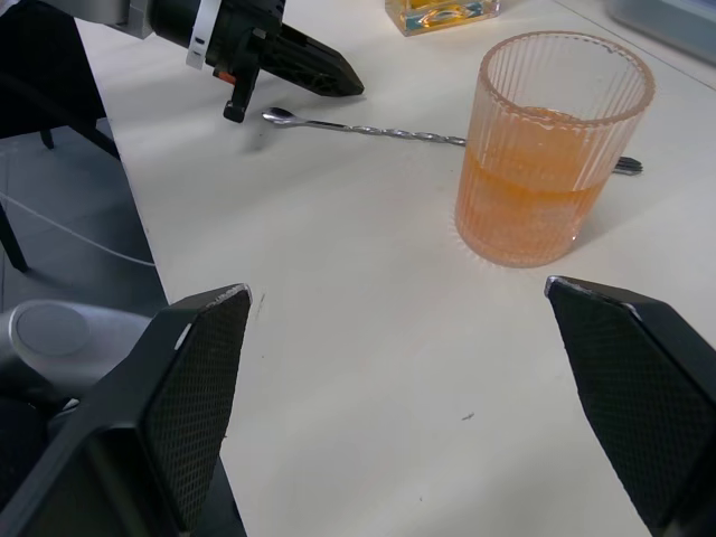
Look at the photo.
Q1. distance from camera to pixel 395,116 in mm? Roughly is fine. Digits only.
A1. 313

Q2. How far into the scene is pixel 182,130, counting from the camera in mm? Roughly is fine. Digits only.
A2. 315

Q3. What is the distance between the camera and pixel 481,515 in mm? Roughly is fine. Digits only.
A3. 171

